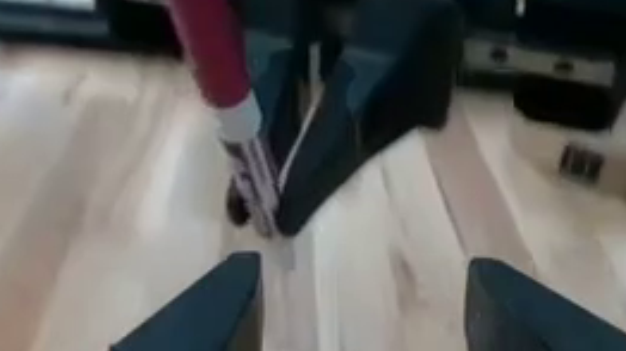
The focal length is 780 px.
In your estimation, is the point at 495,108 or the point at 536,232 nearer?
the point at 536,232

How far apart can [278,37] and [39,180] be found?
0.295 m

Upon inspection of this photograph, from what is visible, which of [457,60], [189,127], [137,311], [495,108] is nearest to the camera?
[457,60]

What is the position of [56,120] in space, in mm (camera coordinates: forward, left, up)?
(547, 182, 39)

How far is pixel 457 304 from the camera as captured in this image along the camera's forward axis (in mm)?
420

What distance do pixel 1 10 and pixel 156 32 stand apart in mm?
451

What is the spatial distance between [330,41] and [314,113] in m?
0.045

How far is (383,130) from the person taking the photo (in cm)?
24.1

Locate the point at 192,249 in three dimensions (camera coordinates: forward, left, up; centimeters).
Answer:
(43.4, 6.8, -4.1)

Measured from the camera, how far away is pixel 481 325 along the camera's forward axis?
10.0cm

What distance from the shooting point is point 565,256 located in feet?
1.555

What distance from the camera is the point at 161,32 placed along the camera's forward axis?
294 mm

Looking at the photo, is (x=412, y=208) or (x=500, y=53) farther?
(x=412, y=208)

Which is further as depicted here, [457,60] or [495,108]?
[495,108]

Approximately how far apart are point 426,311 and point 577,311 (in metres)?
0.329

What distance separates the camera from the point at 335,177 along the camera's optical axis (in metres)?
0.222

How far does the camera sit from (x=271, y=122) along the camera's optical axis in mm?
216

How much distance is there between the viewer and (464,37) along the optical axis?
0.796 ft

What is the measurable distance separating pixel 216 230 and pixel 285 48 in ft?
0.783

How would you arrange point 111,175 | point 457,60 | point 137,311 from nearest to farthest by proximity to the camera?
point 457,60
point 137,311
point 111,175

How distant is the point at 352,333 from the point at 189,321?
0.316m

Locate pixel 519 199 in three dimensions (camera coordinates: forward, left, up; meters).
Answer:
(0.531, -0.141, -0.016)

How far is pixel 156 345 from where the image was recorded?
0.076 meters
